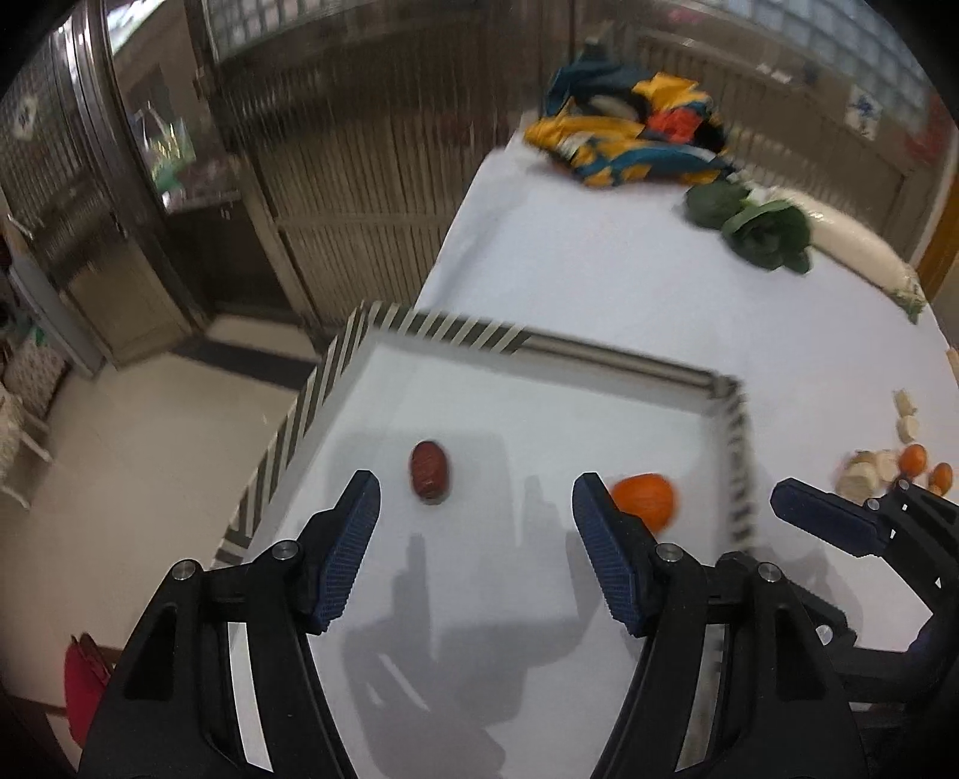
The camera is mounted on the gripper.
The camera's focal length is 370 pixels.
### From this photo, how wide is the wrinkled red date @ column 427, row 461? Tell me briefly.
About 18 mm across.

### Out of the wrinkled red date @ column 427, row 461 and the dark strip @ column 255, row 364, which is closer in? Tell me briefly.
The wrinkled red date, I think.

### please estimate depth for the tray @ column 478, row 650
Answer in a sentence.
The depth is 133 mm.

